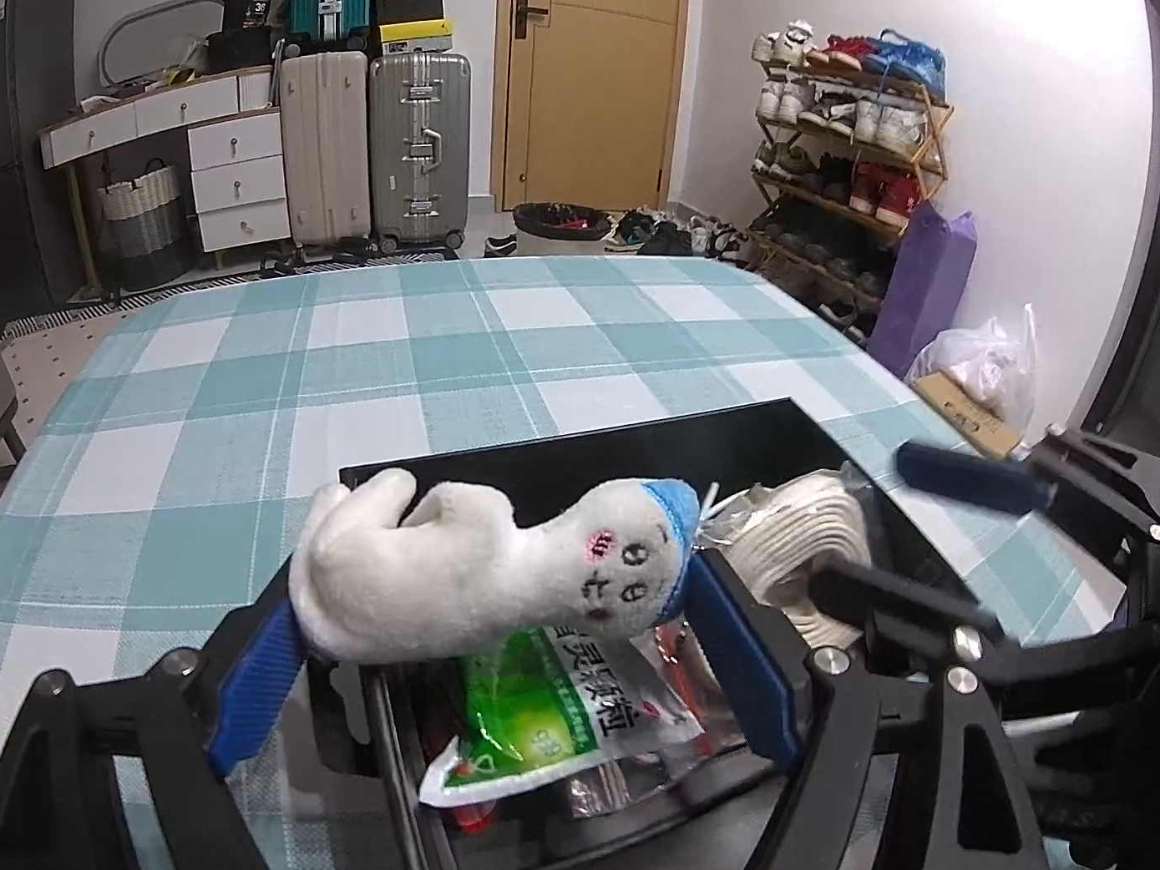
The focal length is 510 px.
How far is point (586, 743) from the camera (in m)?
0.11
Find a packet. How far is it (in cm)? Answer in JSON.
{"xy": [559, 702], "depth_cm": 11.5}
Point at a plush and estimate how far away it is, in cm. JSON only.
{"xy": [382, 585], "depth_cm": 9.0}
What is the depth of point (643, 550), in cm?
10.3
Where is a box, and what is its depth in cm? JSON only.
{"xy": [772, 442], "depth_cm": 19.4}
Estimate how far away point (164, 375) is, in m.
0.31
